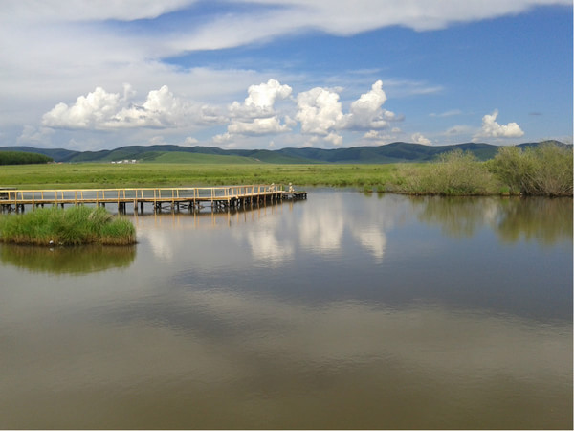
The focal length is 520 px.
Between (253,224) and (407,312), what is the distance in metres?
18.6

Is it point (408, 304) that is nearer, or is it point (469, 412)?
point (469, 412)

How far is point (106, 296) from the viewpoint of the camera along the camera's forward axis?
15.1m

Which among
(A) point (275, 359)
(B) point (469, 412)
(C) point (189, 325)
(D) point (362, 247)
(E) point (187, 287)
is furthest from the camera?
(D) point (362, 247)

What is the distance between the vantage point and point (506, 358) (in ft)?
34.3

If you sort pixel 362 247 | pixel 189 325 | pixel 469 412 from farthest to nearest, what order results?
pixel 362 247, pixel 189 325, pixel 469 412

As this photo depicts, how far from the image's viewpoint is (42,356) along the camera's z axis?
10.7 meters

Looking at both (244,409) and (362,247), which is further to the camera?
(362,247)

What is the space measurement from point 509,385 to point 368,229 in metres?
19.2

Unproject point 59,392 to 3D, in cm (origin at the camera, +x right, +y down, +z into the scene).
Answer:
(-405, 314, 924)

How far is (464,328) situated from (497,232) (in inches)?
662

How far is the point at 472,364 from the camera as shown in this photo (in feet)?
33.5

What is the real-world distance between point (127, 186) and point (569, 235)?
6107 centimetres

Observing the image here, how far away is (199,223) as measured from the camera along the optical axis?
104 feet

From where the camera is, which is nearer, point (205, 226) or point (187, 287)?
point (187, 287)

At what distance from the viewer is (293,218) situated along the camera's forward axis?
112ft

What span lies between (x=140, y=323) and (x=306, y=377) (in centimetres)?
497

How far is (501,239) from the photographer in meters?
25.0

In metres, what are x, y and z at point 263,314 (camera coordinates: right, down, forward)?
(-0.60, 2.51, 13.18)

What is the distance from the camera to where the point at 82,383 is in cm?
954

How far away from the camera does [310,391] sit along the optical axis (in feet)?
30.2

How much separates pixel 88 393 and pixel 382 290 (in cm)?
892

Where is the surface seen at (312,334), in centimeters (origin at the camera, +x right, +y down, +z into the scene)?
(57, 269, 1174)
